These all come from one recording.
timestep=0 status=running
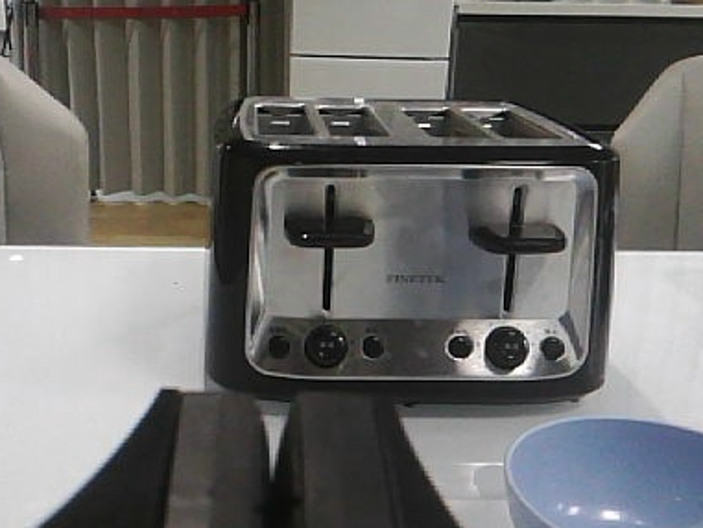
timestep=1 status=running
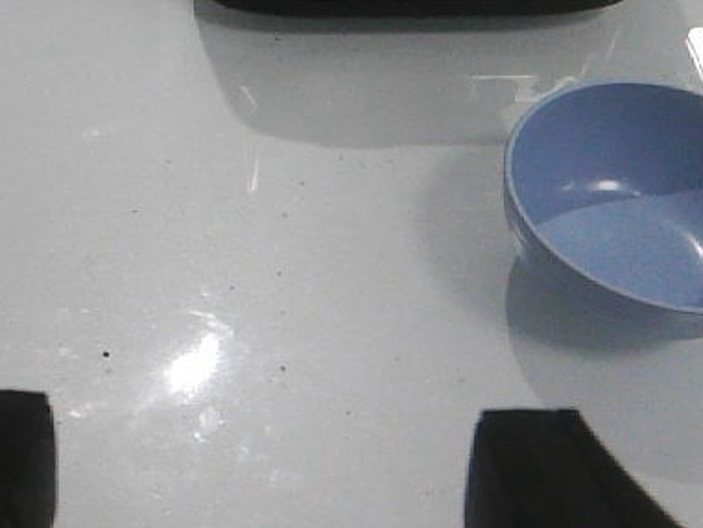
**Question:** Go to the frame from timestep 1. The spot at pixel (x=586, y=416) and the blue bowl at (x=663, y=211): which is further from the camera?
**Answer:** The blue bowl at (x=663, y=211) sits farther back.

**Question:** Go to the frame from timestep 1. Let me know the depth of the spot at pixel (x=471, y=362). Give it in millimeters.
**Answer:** I'd say 406 mm.

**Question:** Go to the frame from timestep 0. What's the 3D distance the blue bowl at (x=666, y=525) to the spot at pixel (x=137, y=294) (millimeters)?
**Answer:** Just about 478 mm.

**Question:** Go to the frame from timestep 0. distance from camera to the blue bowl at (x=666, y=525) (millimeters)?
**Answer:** That's 469 mm.

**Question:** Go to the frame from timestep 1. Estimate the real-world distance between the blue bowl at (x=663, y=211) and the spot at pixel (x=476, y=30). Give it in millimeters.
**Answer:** Looks like 166 mm.

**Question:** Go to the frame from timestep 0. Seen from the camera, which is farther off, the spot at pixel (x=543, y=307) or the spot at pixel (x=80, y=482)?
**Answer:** The spot at pixel (x=543, y=307) is further away.

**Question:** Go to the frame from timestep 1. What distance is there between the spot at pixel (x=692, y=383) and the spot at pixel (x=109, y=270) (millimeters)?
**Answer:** The distance is about 266 mm.

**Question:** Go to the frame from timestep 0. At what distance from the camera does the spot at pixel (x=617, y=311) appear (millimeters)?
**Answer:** The camera is 808 mm from the spot at pixel (x=617, y=311).

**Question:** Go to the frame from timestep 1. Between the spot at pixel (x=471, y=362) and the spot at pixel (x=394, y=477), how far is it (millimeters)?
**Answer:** That's roughly 67 mm.

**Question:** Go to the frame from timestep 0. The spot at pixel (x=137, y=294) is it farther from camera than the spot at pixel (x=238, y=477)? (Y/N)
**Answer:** Y

